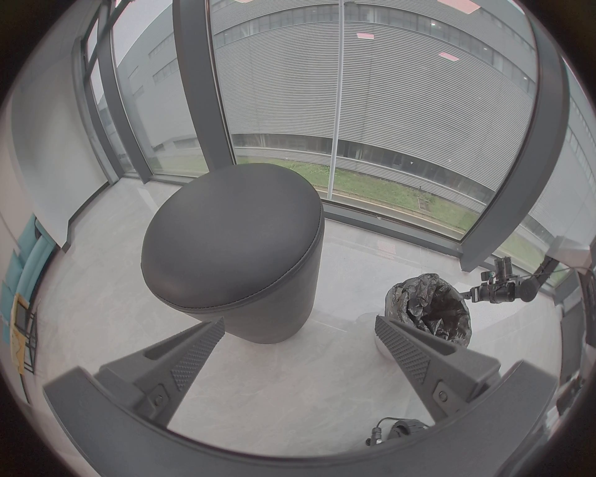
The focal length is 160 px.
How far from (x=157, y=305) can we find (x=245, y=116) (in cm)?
96.8

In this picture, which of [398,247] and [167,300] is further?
[398,247]

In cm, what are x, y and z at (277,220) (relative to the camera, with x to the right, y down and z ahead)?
(-2.6, -2.3, 20.4)

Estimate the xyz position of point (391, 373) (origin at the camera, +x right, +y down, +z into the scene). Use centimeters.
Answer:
(30.1, 43.4, 38.2)

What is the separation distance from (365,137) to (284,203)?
56.3cm

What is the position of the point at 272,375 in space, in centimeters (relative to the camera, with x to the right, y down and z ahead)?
(-8.1, 42.1, 40.3)

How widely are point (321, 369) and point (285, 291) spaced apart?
1.382 ft

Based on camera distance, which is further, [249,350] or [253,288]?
[249,350]

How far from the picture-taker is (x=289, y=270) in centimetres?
17.0

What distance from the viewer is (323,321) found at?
0.515 meters

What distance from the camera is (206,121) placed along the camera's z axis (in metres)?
0.610

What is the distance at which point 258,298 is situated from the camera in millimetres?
158

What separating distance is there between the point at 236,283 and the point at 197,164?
125.4 centimetres

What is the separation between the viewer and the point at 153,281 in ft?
0.500

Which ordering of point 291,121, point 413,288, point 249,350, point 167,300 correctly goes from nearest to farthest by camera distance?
point 167,300 < point 413,288 < point 249,350 < point 291,121

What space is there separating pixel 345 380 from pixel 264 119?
106.7 centimetres

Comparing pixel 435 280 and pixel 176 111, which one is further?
pixel 176 111

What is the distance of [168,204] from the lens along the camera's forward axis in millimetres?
241

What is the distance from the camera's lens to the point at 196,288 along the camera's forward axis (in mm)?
149

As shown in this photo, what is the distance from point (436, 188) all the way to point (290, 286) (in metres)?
0.775

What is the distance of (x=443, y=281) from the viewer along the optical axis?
341 mm

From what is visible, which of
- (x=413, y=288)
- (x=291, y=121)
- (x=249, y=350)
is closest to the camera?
(x=413, y=288)

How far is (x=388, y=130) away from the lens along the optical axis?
0.496m
